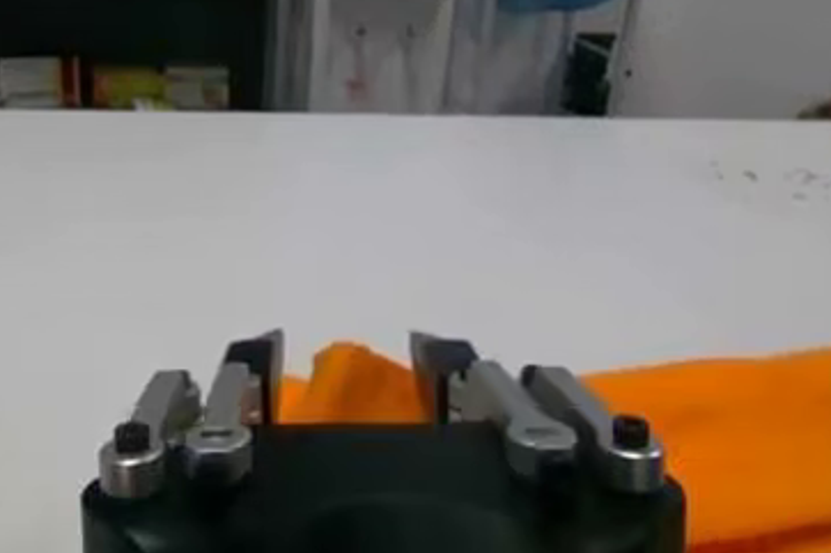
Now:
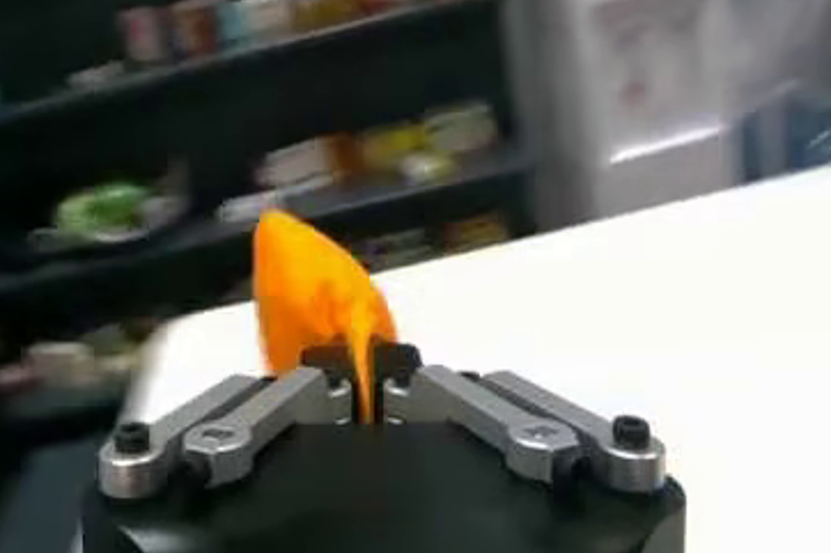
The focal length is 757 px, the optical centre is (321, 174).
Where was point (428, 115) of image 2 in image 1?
[170, 65]
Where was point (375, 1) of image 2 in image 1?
out of view
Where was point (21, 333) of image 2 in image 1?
out of view
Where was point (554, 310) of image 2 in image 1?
[70, 158]
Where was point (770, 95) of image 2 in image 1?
hidden
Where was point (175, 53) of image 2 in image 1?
out of view
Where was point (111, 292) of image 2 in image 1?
out of view
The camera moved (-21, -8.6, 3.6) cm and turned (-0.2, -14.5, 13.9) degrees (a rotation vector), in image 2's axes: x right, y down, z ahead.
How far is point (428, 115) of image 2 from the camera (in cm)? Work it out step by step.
Same point in image 1: (170, 65)
Lens distortion: small
Corrected for the turn = (170, 65) rotated by (0.2, 14.5, -13.9) degrees = (340, 80)
Shift in x = 340 - 428 = -88 px
Pixels from centre = 340 - 321 = 19 px
Depth = (focal length · move right - pixels from centre · move ahead) / shift = (757 · (-21) - 19 · 3.6) / (-88) = (-15897 - 68.4) / (-88) = -15965.4 / (-88) = 181.4 cm
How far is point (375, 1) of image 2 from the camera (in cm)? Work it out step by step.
Same point in image 1: out of view, so can't triangulate
Depth by eye ≈ 170.4 cm
